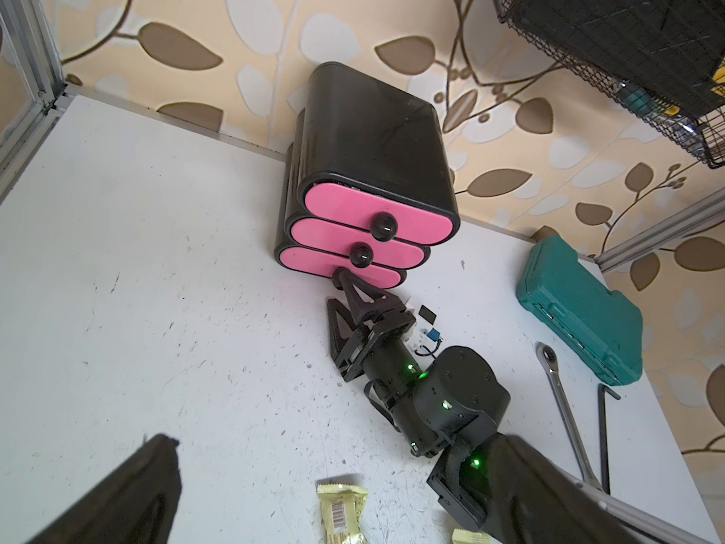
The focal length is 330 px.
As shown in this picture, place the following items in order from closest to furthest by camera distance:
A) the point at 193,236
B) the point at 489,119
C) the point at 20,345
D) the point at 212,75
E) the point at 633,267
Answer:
the point at 20,345
the point at 193,236
the point at 212,75
the point at 489,119
the point at 633,267

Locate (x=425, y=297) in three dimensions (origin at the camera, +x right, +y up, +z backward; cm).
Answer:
(10.2, -3.8, -55.1)

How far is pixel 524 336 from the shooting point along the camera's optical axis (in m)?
0.611

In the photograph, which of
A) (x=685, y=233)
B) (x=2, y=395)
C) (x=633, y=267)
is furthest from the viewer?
(x=633, y=267)

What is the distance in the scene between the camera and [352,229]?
391 mm

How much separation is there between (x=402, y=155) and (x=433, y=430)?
280mm

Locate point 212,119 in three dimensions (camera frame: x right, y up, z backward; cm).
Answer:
(-24.9, 23.5, -51.7)

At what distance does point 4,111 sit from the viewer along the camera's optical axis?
395 millimetres

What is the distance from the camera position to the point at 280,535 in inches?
12.80

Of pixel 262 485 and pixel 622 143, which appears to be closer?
pixel 262 485

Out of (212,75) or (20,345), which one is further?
(212,75)

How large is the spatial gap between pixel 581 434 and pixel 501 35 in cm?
58.2

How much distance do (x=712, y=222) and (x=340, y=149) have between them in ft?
2.728

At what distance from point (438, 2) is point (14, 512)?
65.8cm

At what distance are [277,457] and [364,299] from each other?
19.2 centimetres

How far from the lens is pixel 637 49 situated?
1.004ft

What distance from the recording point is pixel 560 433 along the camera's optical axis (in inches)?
21.40

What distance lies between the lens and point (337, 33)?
0.437m

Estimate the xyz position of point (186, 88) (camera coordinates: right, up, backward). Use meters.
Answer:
(-0.270, 0.263, -0.476)

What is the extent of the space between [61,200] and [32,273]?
0.095m

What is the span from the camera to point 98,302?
34.0 cm

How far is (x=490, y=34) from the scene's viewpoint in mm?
453

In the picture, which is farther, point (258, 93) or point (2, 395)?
point (258, 93)
